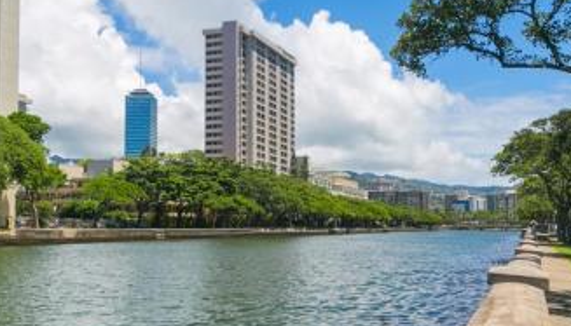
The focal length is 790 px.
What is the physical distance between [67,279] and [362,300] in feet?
40.7

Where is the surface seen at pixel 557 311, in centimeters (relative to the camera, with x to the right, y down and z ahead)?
(510, 279, 1524)

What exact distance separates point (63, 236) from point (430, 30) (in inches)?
2377

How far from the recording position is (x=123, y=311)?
19201 mm

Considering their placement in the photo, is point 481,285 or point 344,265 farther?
point 344,265

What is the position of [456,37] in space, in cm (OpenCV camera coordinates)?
(410, -303, 1934)

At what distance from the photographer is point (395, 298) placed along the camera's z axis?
23050 mm

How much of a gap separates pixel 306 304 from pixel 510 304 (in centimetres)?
1087

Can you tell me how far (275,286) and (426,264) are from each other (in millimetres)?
19232

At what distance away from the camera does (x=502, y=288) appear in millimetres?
13575

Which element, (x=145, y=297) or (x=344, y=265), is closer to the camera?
(x=145, y=297)

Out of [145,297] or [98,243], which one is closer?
[145,297]

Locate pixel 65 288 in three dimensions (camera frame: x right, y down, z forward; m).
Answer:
(-7.19, 4.10, 25.55)

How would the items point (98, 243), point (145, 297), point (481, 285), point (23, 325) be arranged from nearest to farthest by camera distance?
1. point (23, 325)
2. point (145, 297)
3. point (481, 285)
4. point (98, 243)

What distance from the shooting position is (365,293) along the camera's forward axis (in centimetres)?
2464

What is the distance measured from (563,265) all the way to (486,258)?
21.4m

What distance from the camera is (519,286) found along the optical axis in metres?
14.0

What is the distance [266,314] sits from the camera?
1863 cm

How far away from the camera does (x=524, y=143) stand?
56.9 m

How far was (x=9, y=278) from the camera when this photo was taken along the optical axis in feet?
97.6

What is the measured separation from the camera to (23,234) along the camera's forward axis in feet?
229

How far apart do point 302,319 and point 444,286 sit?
38.1 ft

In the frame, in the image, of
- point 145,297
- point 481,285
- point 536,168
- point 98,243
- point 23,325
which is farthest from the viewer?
point 98,243
